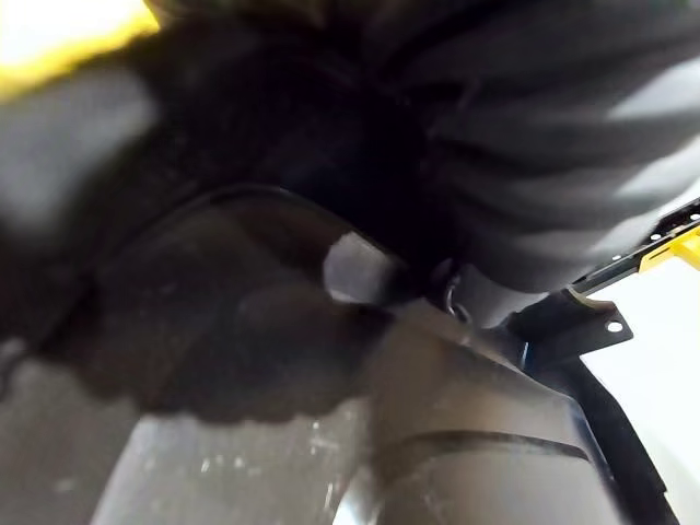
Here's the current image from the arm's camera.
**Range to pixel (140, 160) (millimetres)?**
84

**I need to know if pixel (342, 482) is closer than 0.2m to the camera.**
yes

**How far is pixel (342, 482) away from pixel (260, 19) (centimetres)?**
10.4

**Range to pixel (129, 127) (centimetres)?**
8.3

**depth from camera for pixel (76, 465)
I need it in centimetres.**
5.5

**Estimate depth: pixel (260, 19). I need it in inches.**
3.1

